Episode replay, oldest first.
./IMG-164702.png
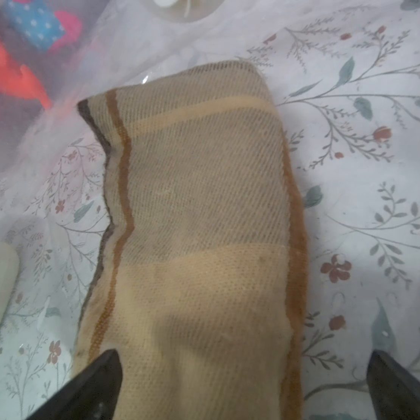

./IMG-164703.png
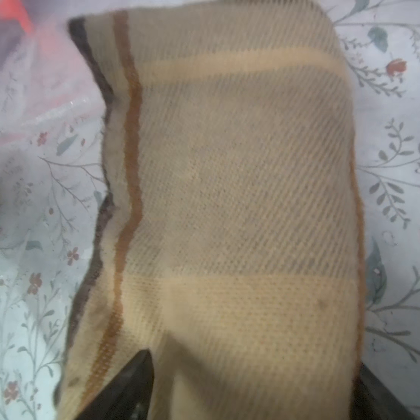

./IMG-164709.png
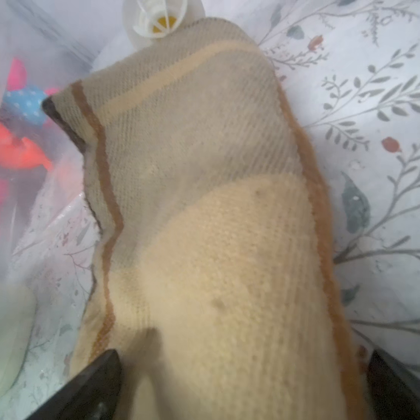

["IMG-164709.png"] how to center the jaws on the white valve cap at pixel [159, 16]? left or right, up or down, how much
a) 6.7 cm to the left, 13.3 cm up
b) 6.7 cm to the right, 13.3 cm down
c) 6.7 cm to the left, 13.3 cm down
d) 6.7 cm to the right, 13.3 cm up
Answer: a
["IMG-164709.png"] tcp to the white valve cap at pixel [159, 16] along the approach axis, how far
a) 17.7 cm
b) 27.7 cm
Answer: a
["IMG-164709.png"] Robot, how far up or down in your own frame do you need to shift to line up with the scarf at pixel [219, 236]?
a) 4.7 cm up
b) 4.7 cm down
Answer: a
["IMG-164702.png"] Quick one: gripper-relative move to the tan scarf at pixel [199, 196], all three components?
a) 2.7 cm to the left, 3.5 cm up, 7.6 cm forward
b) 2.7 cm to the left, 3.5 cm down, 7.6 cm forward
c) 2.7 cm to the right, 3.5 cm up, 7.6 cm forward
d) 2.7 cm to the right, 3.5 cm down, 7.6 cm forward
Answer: a
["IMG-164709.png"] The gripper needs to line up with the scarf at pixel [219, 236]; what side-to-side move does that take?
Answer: 0.9 cm to the left.
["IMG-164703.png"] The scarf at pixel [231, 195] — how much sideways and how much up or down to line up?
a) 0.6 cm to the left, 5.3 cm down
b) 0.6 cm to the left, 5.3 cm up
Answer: b
